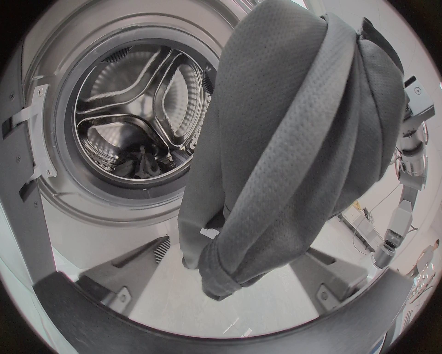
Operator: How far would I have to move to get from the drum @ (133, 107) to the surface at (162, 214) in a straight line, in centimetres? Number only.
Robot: 35.1
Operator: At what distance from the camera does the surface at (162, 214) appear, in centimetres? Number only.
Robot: 28.3
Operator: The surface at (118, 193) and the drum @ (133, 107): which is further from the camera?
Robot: drum @ (133, 107)
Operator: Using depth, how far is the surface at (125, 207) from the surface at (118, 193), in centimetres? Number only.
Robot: 3.2
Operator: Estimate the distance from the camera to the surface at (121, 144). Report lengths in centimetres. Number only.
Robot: 36.1
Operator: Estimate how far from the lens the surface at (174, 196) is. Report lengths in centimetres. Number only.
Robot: 27.3
